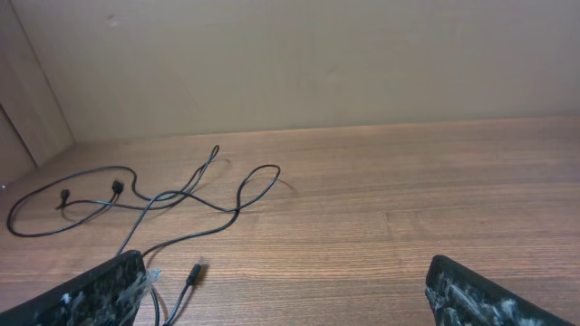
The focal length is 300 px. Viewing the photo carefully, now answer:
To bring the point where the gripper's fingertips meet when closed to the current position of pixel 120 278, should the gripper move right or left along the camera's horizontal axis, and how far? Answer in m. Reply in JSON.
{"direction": "left", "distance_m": 0.046}

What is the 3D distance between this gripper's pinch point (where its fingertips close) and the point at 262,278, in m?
0.225

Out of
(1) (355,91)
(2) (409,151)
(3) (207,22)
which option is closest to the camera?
(2) (409,151)

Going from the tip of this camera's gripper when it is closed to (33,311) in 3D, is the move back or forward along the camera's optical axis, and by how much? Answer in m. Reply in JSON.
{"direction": "back", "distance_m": 0.038}

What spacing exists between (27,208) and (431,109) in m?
0.739

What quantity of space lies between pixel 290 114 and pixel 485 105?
401mm

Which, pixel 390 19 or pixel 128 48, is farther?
pixel 128 48

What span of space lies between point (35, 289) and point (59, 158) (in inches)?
15.04

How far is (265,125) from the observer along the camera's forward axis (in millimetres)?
642

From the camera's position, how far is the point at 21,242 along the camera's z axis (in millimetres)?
380

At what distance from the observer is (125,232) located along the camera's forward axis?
38.2 cm

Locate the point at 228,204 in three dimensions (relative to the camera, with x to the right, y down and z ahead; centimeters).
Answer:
(-8.8, 5.7, 41.7)

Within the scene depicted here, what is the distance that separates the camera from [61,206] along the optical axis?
44.4cm

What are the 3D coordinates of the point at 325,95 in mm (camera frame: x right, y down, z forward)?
(72, -141, 604)

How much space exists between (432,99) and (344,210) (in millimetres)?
361

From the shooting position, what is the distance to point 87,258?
1.131 ft

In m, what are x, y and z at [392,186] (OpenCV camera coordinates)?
(0.147, 0.033, 0.424)

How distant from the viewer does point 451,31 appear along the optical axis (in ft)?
1.747

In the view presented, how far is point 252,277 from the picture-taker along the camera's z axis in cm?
30.4

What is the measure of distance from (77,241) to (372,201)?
1.272 feet

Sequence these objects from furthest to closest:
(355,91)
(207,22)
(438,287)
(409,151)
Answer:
(355,91), (207,22), (409,151), (438,287)

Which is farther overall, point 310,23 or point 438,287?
point 310,23

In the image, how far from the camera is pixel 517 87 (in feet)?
1.892

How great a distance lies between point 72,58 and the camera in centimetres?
58.3

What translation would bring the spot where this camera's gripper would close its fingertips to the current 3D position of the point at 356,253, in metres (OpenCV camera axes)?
(0.073, 0.064, 0.226)

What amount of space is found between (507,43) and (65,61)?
2.810 ft
